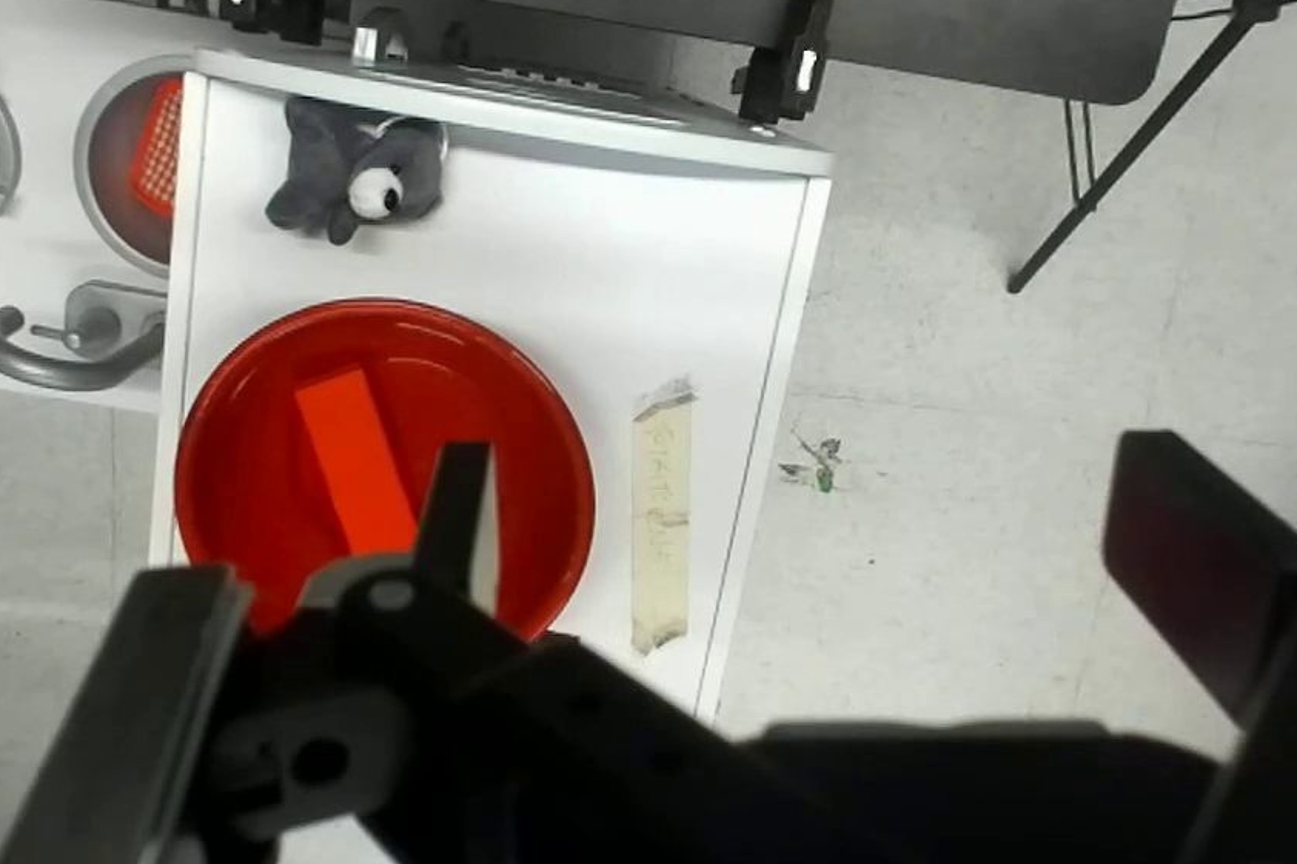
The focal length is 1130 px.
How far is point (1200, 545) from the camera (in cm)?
13.7
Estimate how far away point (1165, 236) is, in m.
1.296
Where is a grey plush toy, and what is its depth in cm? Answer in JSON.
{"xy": [362, 180], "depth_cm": 40.5}
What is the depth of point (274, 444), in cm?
45.4
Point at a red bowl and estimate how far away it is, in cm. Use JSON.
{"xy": [458, 388], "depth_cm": 46.0}
